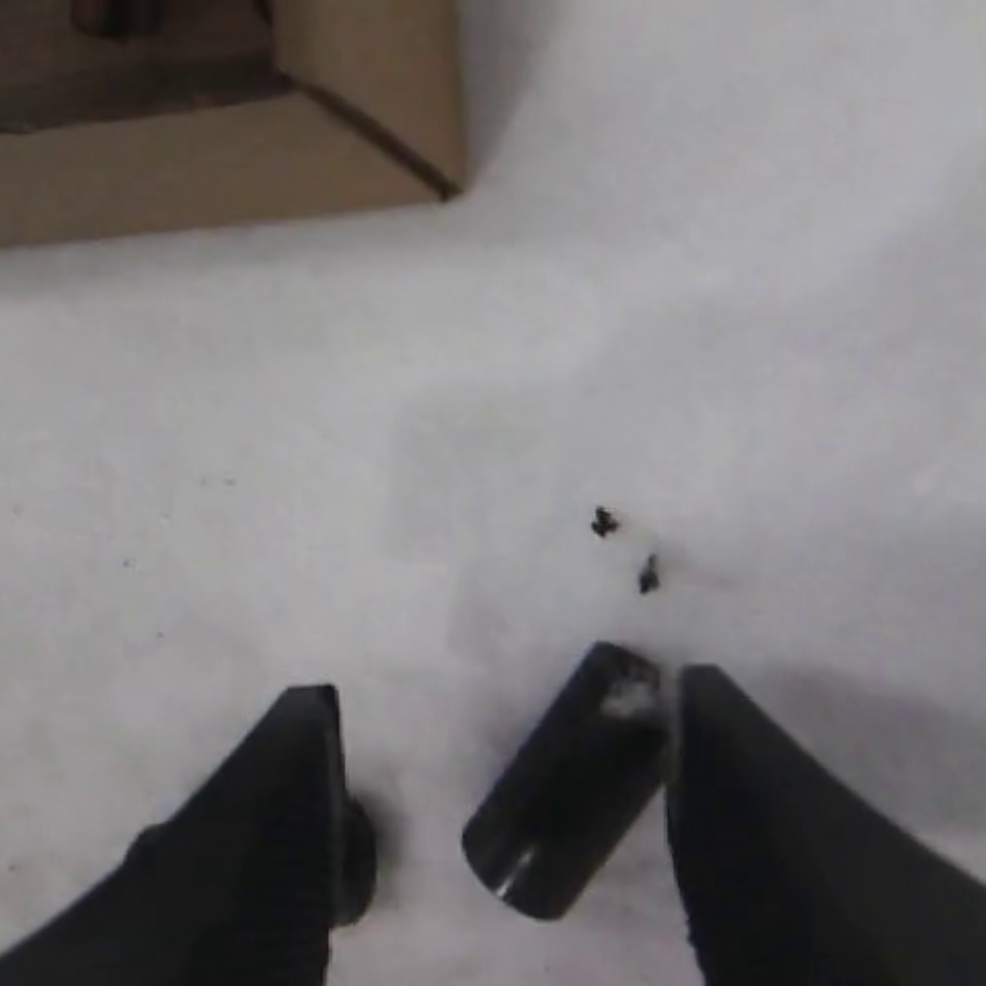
- Exceeds 0.7 centimetres in width: the loose black sleeve? Return a boolean.
- True
- How far off is the loose black sleeve from whoever took this picture?
- The loose black sleeve sits about 13.1 centimetres away.
- How long is the loose black sleeve, measured along its longest visible side?
- Somewhere around 3.6 centimetres.
